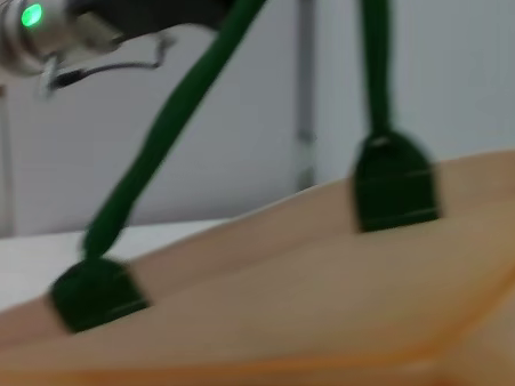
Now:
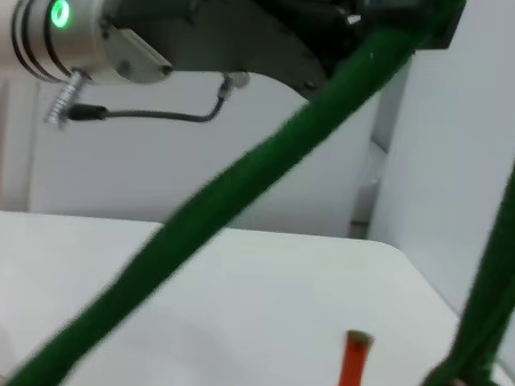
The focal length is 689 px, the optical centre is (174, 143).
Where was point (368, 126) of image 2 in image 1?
[291, 122]
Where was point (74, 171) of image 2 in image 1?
[50, 193]
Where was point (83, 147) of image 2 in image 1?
[55, 170]
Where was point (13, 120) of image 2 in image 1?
out of view
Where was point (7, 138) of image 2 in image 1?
out of view
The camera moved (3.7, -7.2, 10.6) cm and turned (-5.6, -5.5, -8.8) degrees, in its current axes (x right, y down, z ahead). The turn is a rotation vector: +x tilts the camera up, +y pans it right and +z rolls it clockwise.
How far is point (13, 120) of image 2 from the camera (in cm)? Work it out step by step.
In image 1: out of view, so can't triangulate
Estimated depth ≈ 73.8 cm
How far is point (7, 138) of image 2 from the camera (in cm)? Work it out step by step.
In image 1: out of view, so can't triangulate
Estimated depth ≈ 74.4 cm
